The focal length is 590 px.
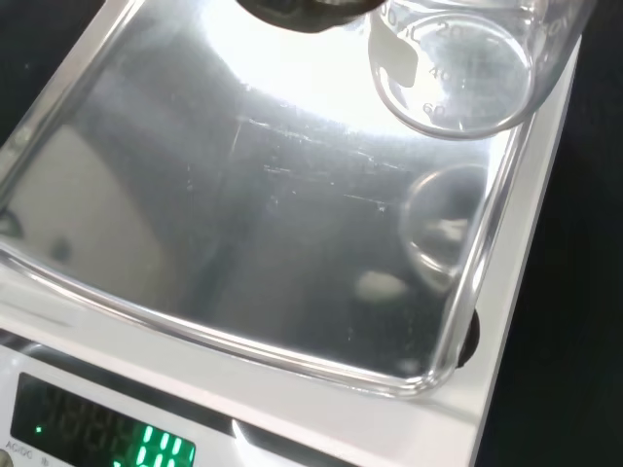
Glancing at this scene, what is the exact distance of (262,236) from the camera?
20.3 centimetres

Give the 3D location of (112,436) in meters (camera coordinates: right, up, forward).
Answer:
(-0.070, -0.070, 0.208)

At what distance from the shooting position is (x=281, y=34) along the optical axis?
0.245 metres

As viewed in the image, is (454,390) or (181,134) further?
(181,134)

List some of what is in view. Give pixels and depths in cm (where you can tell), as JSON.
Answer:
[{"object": "lit green display", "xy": [107, 444], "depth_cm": 20.8}, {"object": "shiny steel pan", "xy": [283, 224], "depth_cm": 20.4}, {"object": "small clear beaker", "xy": [466, 69]}]

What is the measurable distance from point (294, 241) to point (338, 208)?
0.062ft

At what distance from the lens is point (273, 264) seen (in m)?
0.197

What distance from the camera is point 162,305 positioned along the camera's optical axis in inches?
7.75

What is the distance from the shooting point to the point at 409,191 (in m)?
0.200

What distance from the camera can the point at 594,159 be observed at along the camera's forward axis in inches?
9.94

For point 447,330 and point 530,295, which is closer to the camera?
point 447,330

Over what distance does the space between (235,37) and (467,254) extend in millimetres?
136

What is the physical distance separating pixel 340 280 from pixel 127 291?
7.2 cm

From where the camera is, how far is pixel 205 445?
19.4 cm

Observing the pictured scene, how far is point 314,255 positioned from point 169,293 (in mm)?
50

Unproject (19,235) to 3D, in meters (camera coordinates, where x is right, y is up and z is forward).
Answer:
(-0.107, -0.001, 0.218)

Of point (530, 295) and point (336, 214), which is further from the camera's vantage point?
point (530, 295)

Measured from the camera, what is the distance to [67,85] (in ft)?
0.816
